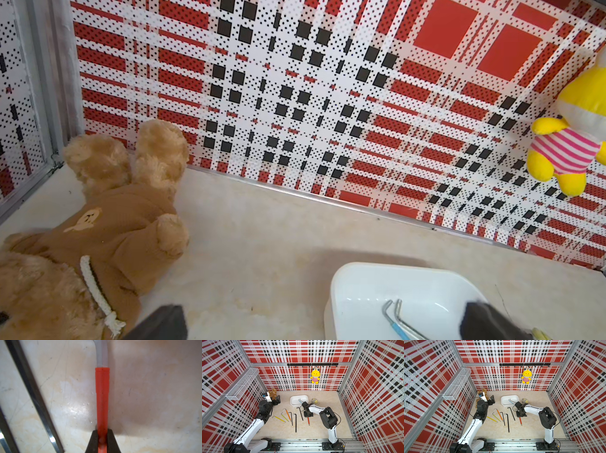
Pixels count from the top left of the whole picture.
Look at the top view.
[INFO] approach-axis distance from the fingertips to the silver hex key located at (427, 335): 21.4 centimetres
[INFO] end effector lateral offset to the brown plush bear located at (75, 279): 21.5 centimetres left
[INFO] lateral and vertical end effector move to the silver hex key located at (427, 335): 15.7 centimetres right, then 34.1 centimetres down
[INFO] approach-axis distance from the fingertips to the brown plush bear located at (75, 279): 12.3 centimetres
